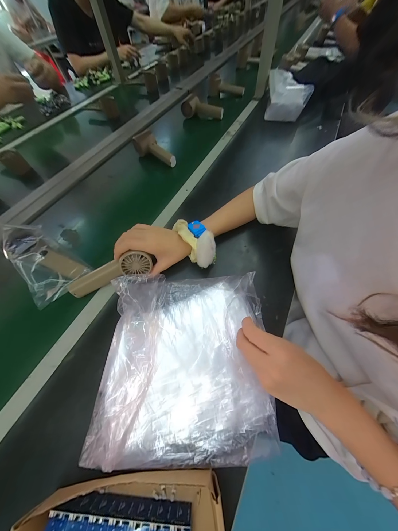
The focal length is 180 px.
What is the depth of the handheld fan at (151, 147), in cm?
52.8
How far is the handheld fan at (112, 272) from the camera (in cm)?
31.8
